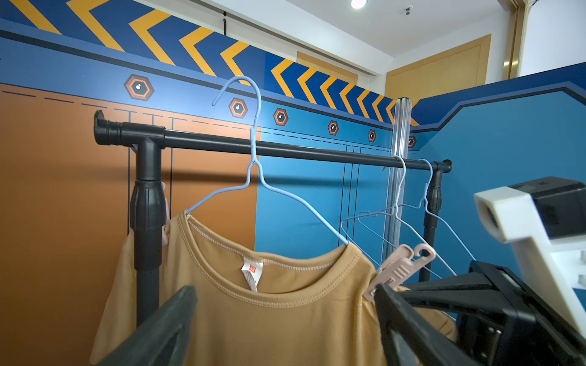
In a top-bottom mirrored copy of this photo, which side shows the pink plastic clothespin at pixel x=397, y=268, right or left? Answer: right
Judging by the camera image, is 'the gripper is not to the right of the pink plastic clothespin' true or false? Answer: true
